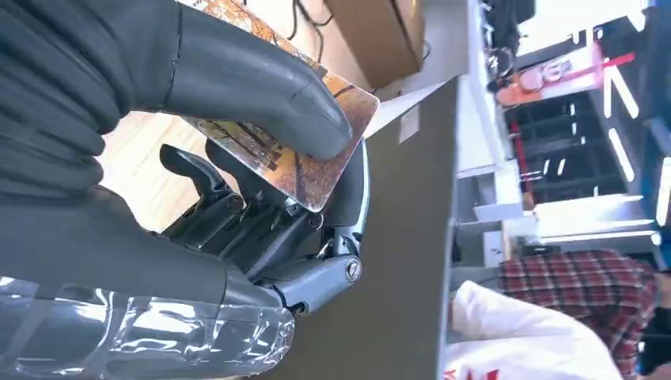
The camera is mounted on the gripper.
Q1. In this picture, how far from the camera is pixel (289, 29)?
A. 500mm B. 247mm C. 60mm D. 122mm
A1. A

